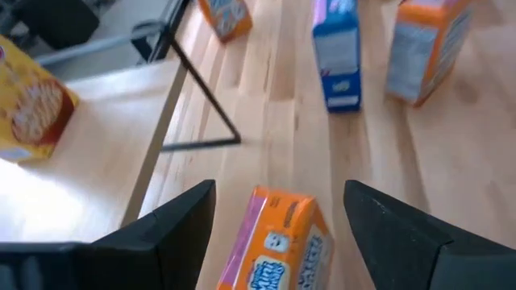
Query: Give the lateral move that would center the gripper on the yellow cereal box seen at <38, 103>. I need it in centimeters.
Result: left: 20.1cm
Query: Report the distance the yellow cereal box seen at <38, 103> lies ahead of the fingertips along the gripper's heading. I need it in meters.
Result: approximately 0.124m
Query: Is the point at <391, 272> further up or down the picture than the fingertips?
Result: down
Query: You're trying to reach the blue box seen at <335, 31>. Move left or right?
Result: right
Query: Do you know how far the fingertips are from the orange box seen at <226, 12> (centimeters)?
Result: approximately 44.1cm
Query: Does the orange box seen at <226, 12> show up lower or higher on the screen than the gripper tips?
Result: higher
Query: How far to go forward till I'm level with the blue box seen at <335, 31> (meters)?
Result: approximately 0.160m
